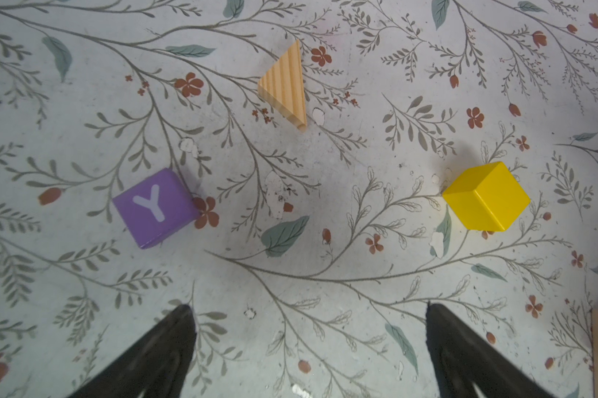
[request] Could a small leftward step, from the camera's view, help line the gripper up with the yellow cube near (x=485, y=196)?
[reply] No.
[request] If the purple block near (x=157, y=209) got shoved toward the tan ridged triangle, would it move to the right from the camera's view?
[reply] Yes.
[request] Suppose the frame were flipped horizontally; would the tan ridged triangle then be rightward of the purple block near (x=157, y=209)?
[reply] No.
